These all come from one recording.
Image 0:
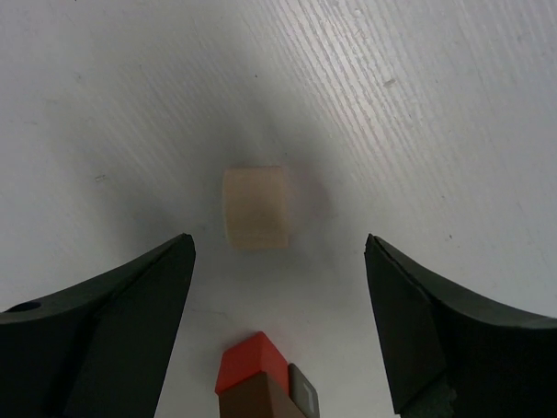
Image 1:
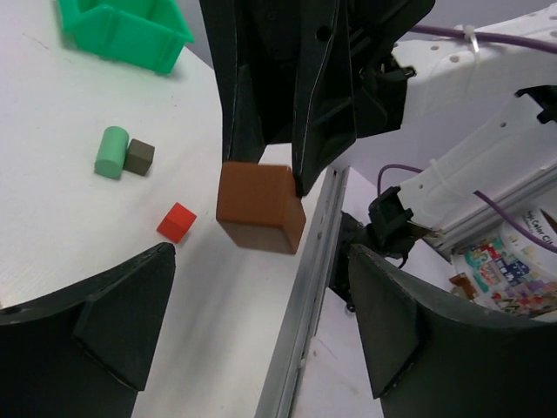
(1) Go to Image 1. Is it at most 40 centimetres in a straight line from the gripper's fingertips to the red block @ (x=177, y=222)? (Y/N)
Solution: Y
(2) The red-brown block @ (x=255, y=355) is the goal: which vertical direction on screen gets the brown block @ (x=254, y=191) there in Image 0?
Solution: down
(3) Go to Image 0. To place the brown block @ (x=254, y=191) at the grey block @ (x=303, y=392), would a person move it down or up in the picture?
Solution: down
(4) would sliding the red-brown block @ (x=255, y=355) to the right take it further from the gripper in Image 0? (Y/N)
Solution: N
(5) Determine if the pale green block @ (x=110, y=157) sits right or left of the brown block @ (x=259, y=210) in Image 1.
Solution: left
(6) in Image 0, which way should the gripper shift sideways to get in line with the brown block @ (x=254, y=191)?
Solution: left
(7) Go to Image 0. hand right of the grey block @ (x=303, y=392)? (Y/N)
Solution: N
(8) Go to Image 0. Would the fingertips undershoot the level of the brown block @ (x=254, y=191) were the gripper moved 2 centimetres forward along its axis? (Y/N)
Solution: Y
